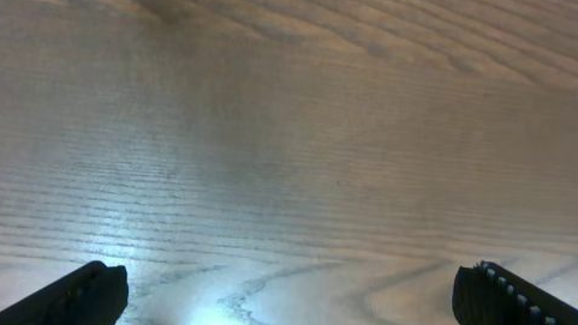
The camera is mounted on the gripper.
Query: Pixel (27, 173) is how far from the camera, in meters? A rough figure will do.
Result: ~0.27 meters
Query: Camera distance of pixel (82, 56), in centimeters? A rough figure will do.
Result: ~26 centimeters
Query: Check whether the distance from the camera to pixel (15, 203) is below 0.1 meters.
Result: no
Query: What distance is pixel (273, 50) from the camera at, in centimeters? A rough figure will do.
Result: ~30 centimeters
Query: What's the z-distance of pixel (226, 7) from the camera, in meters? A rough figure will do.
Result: ~0.28 meters
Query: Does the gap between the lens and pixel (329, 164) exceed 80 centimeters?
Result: no
